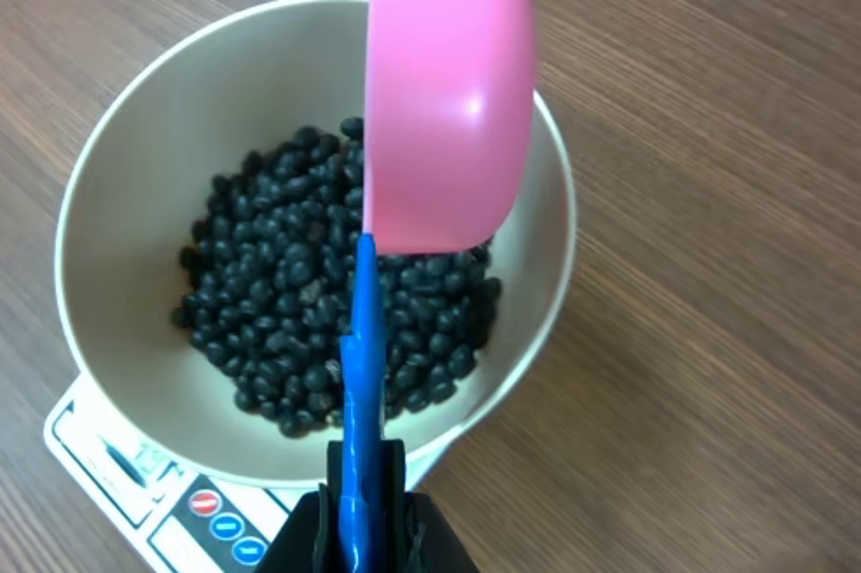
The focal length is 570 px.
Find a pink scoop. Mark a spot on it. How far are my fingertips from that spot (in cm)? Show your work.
Where the fingertips would meet: pixel (368, 521), depth ≈ 9.5 cm
Pink scoop: pixel (451, 46), depth ≈ 10.3 cm
Ahead = object depth - fingertip depth = 10.3 - 9.5 = 0.8 cm
Right of the fingertips ≈ 1.5 cm
Down from the fingertips ≈ -8.4 cm
Straight-line distance = sqrt(ahead^2 + right^2 + down^2) = sqrt(0.8^2 + 1.5^2 + (-8.4)^2) = 8.6 cm
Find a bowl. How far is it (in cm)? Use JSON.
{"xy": [261, 75], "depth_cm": 22.3}
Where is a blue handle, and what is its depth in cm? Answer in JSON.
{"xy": [362, 346], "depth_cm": 9.5}
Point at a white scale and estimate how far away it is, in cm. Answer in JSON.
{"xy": [198, 523], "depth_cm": 24.3}
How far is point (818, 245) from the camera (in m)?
0.25
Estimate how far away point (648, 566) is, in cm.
22.8
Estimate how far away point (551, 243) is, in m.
0.18
